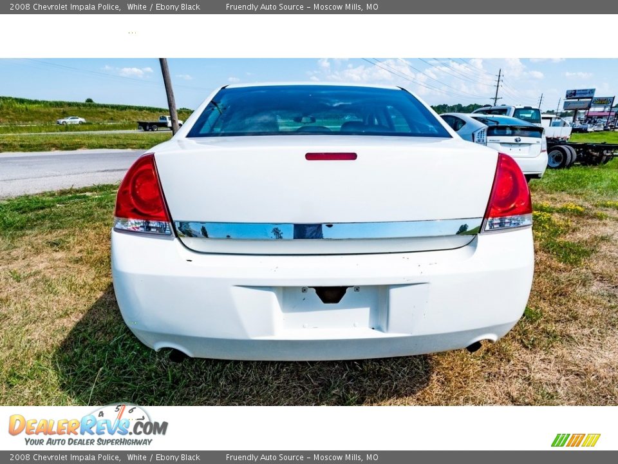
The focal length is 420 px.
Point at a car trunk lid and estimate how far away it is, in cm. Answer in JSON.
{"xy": [325, 192], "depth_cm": 176.5}
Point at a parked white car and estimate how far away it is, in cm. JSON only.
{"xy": [320, 231], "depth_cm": 178.8}
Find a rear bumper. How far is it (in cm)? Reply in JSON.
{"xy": [301, 318], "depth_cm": 184.2}
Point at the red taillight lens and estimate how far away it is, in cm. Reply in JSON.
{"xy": [141, 200], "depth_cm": 187.3}
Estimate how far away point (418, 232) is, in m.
1.830
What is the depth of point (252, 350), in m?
1.861
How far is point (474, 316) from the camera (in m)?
1.877
